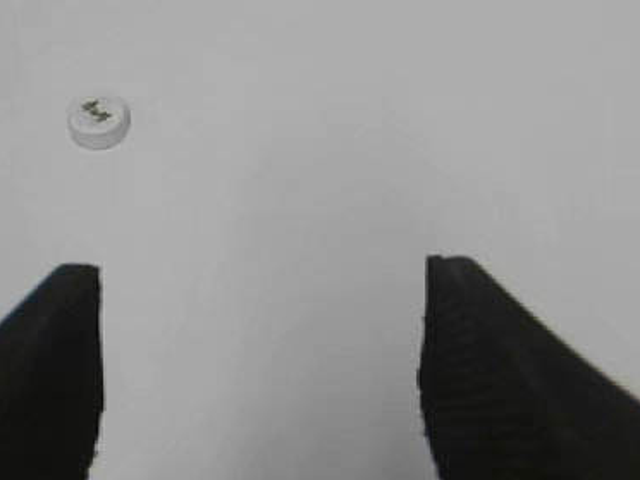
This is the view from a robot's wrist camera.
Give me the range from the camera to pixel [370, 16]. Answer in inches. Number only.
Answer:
18.1
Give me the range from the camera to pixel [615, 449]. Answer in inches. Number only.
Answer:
3.0
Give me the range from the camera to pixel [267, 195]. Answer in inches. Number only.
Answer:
15.7
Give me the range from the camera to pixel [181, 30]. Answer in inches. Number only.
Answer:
17.6
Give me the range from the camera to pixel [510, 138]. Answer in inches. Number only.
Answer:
16.7
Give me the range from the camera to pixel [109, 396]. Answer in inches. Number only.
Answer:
13.8
